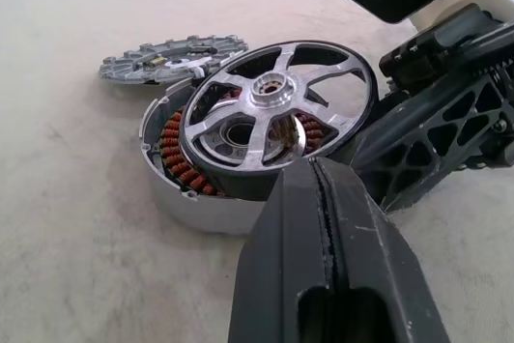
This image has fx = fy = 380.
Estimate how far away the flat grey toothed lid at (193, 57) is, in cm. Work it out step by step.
Physical size: about 9.1 cm
Edges: (100, 73), (247, 48)
Size in pixels = sqrt((247 - 100)^2 + (73 - 48)^2) = 149 px
Distance from the camera = focal length * physical size / size in pixels = 380 * 9.1 / 149 = 23.2 cm
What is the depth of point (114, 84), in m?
0.239
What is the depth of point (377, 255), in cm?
6.3
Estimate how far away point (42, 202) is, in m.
0.171
